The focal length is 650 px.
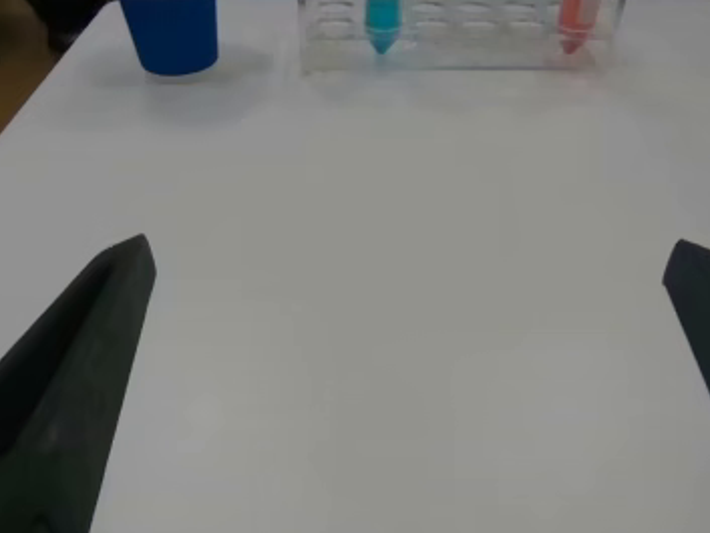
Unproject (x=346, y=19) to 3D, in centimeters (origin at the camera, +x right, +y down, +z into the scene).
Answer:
(-0.6, -19.2, 50.9)

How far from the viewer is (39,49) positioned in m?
2.251

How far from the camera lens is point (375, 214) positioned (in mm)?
368

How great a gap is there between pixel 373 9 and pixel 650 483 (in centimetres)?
36.7

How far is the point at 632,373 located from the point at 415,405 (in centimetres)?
9.8

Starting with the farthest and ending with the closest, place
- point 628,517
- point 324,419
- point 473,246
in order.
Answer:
1. point 473,246
2. point 324,419
3. point 628,517

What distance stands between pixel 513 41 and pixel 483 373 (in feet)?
1.043

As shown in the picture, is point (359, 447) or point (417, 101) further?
point (417, 101)

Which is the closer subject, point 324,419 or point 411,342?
point 324,419

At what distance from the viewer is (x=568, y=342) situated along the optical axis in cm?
29.5

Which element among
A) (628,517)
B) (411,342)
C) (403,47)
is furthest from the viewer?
(403,47)

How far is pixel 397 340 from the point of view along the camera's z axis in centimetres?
29.6

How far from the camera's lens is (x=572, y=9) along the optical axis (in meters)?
0.480

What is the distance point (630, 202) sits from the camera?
1.240 feet

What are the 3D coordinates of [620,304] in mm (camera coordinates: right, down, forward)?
(129, 19, 314)

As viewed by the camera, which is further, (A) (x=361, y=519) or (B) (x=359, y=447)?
(B) (x=359, y=447)

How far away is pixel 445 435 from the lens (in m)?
0.258

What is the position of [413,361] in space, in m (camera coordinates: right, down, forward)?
(0.026, 0.042, 0.287)

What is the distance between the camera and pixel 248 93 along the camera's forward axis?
1.567ft

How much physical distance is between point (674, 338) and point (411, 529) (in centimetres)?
15.6

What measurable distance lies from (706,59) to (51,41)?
2257 millimetres

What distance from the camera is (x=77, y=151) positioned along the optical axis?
0.418 meters

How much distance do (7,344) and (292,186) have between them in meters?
0.175
